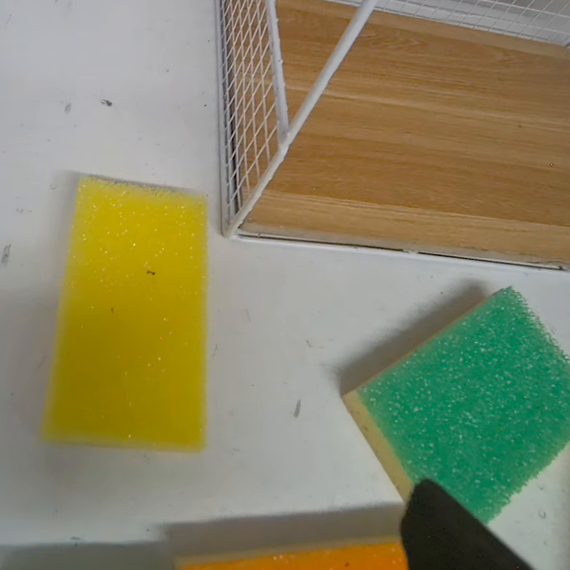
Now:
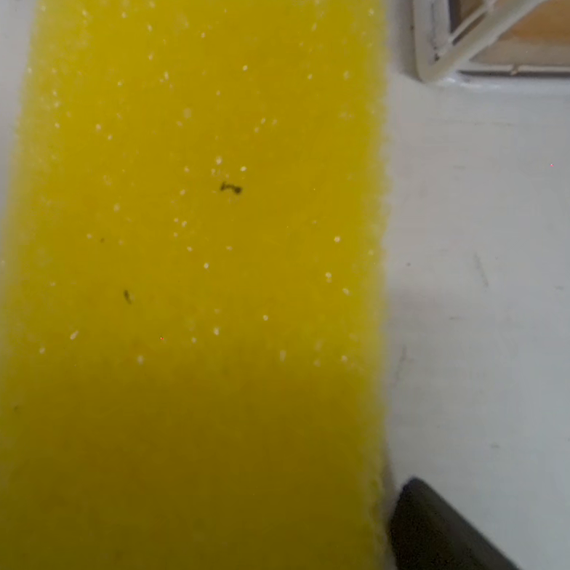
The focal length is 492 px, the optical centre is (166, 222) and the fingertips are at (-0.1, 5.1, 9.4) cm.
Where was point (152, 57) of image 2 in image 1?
[121, 224]
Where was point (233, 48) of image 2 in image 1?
[151, 222]
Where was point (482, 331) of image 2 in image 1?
[248, 338]
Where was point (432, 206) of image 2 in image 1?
[228, 287]
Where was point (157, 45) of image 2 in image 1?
[122, 219]
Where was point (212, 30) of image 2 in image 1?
[143, 215]
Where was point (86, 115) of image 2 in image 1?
[96, 244]
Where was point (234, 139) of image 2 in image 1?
[151, 255]
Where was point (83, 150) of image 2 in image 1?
[94, 257]
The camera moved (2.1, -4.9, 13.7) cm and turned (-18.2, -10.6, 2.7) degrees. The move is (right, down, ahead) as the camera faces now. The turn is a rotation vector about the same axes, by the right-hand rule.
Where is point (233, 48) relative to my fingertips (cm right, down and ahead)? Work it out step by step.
Same point in image 1: (151, 222)
Lens distortion: small
With the camera's turn undone = (151, 222) rotated by (18.2, 10.6, -2.7) degrees = (241, 57)
Disparity in y = 57 - 48 = 9 px, too small to triangulate
Depth ≈ 9.3 cm
Right of the camera ≈ 1.3 cm
Down from the camera ≈ -3.1 cm
From the fingertips = (right, down, depth) - fingertips = (1.3, -3.1, 9.3) - (-0.1, 5.1, 9.4) = (1.4, -8.2, -0.1) cm
Is that point where the fingertips would close? no
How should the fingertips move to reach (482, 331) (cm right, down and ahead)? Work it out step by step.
Same point in image 1: (248, 338)
Lens distortion: small, but non-square pixels can throw off triangulation
Depth ≈ 10.4 cm
Right of the camera = (x - centre x) * depth / focal length = (482 - 166) * 10.4 / 492 = 6.7 cm
Down from the camera = (y - centre y) * depth / focal length = (331 - 222) * 10.4 / 492 = 2.3 cm
From the fingertips = (right, down, depth) - fingertips = (6.7, 2.3, 10.4) - (-0.1, 5.1, 9.4) = (6.8, -2.8, 1.0) cm
Is that point where the fingertips would close? no
